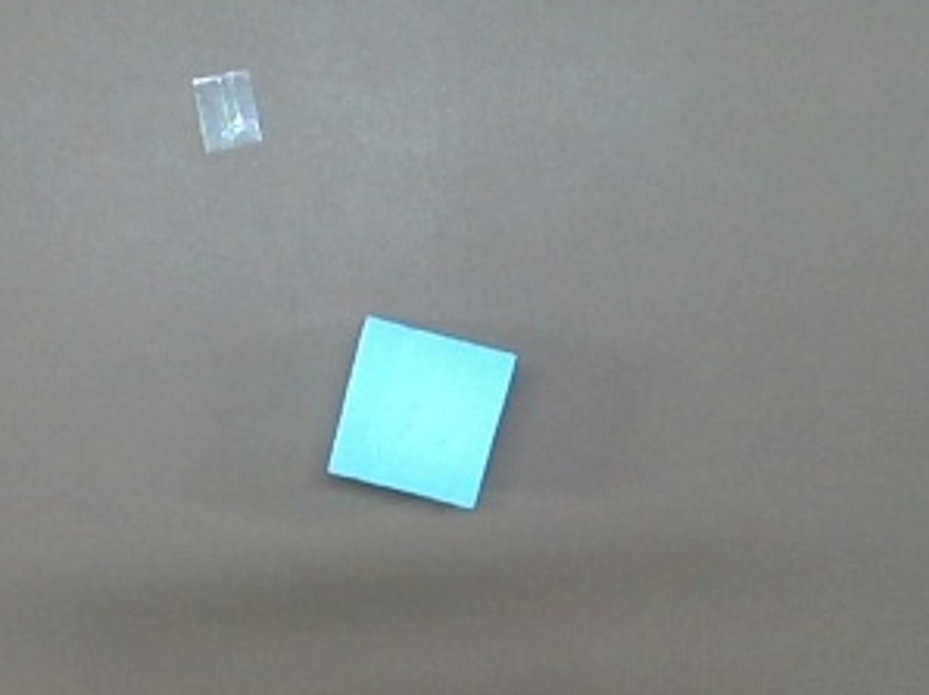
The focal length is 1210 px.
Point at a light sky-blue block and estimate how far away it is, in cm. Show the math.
Position in the image: (425, 397)
Opposite edges: (402, 489), (442, 335)
Apparent size = √((442 − 402)² + (489 − 335)²) = 159 px
True size ≈ 6.3 cm
Distance = focal length × true size ÷ apparent size = 1210 × 6.3 ÷ 159 = 47.9 cm
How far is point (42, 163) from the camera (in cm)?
50.1
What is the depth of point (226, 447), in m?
0.52
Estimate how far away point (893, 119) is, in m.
0.48
